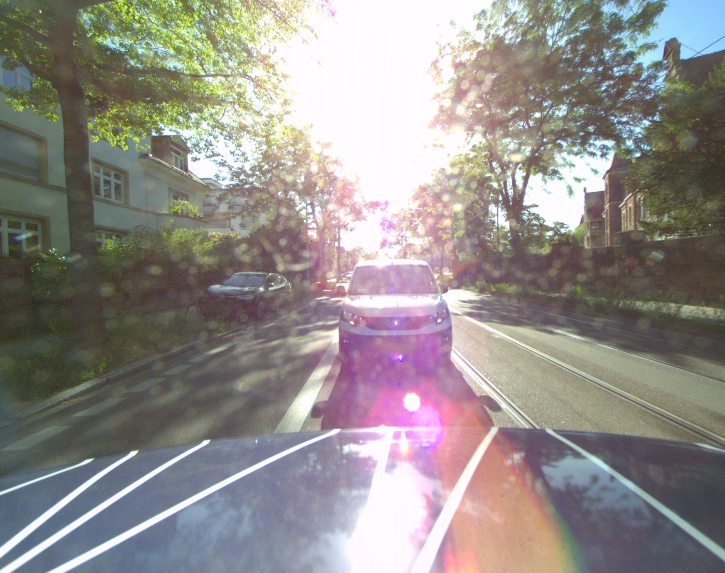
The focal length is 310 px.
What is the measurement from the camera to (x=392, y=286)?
21.8ft

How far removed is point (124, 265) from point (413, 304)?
11136 millimetres

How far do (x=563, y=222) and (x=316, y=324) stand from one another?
262ft

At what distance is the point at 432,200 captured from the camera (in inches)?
989

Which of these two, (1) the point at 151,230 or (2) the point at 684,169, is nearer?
(2) the point at 684,169

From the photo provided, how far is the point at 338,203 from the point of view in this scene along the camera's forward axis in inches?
1450

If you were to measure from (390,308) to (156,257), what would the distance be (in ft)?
35.2

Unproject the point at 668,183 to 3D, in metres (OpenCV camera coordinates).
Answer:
(14.79, -4.92, 13.23)

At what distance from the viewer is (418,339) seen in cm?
424

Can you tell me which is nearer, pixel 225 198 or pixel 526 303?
pixel 526 303

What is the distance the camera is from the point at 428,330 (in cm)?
455

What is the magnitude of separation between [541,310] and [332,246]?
53.0 metres

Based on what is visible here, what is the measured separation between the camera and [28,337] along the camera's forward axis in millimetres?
8075

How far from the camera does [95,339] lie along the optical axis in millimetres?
5904

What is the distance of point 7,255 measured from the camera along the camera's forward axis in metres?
12.5

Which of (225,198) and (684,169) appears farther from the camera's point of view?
(225,198)

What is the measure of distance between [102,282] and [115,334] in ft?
28.9

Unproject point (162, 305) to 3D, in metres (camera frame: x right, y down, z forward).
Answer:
(-7.50, 0.68, 12.55)

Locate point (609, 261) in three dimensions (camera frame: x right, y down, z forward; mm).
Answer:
(11071, -1120, 12648)

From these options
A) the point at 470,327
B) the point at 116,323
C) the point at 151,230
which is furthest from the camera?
the point at 151,230

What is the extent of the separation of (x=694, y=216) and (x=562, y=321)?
1493 cm

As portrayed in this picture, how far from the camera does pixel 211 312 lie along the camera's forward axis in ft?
32.8

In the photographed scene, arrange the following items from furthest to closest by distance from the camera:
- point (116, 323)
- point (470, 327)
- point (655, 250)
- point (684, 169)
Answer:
point (684, 169), point (655, 250), point (470, 327), point (116, 323)
